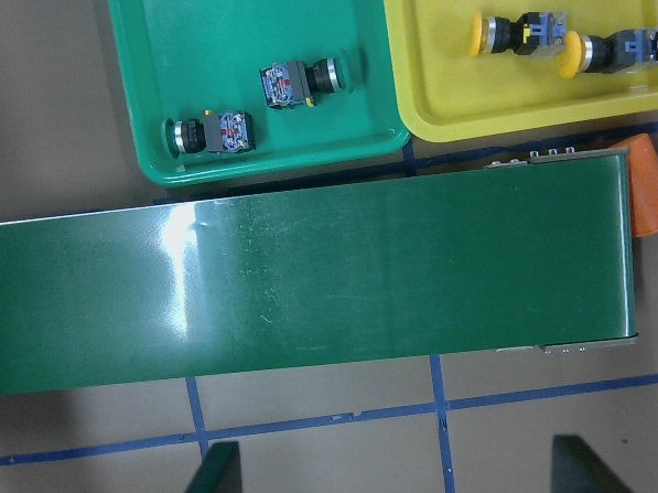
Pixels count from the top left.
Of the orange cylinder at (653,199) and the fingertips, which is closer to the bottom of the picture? the fingertips
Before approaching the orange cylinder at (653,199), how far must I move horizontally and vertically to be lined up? right by 24.5 centimeters, then up by 8.3 centimeters
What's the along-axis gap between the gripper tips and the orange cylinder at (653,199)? 29.5 centimeters
